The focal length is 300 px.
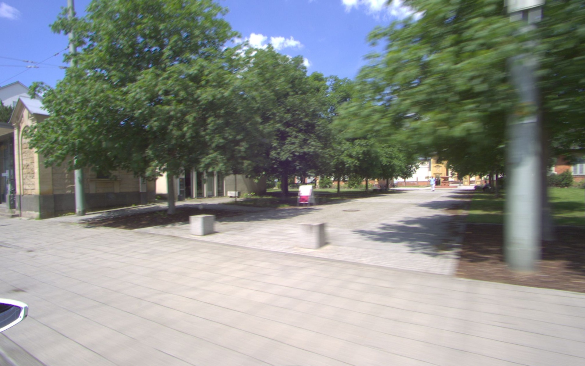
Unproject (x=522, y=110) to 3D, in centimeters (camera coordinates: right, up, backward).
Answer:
(330, 107, -431)

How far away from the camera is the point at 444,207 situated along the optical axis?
14940 millimetres

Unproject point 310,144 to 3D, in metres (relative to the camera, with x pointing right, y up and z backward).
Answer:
(1.13, 2.76, -19.56)

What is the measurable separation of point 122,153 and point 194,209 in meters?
6.42

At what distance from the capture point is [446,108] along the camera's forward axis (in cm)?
483

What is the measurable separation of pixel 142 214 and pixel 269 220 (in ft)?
22.6

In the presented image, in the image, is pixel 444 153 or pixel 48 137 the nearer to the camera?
pixel 444 153

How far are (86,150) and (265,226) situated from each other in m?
6.58

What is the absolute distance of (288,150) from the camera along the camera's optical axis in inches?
632

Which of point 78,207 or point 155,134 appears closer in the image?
point 155,134

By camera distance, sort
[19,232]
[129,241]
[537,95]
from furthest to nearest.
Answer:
[19,232] → [129,241] → [537,95]

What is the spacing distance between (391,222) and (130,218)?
10.5 metres

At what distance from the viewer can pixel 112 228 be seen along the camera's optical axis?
9887mm

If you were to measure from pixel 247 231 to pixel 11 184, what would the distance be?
1517cm

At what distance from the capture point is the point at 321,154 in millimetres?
16255

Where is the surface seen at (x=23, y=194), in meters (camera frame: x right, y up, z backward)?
(-13.16, -0.27, -14.59)

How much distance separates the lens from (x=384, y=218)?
35.0ft

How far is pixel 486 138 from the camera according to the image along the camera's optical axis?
4868 millimetres

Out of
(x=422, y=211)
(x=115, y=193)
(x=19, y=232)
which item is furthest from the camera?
(x=115, y=193)

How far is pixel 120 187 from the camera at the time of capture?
16.2 meters

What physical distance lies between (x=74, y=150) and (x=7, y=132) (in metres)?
9.87

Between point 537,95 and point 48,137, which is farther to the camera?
point 48,137

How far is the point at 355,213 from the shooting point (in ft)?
40.1
